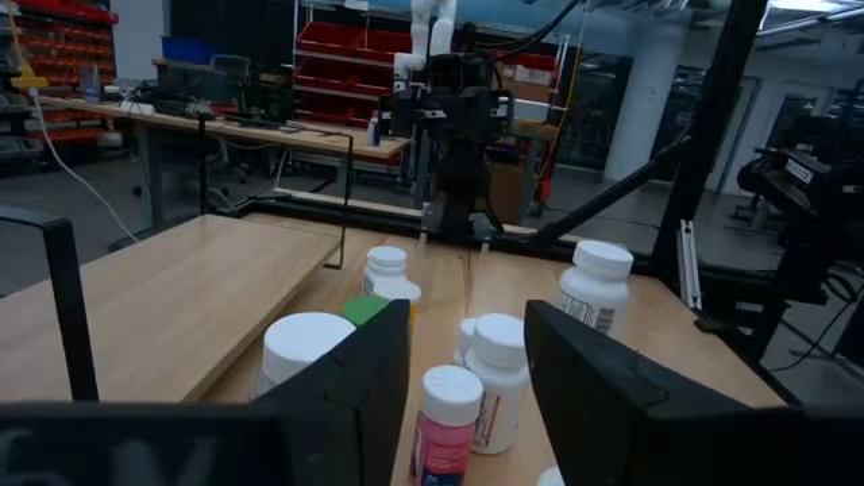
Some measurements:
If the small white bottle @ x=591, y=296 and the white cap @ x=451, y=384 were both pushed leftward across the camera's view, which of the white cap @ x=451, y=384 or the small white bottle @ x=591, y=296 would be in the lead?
the white cap
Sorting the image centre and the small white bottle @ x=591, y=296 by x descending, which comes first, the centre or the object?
the object
